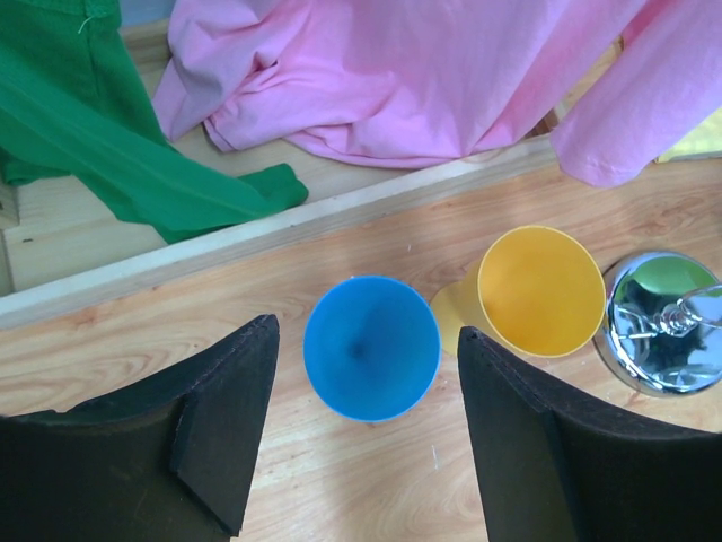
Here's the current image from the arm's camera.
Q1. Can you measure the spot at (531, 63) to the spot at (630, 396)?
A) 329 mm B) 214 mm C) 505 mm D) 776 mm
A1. A

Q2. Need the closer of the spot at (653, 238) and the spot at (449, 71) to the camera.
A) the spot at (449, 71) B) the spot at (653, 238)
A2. A

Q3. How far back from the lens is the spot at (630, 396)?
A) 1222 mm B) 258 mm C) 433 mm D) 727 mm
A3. C

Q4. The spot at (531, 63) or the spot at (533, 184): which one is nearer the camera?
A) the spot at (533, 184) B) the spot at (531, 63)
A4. B

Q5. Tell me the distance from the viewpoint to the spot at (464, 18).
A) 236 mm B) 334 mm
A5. B

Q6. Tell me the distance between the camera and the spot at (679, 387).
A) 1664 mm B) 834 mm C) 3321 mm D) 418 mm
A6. D

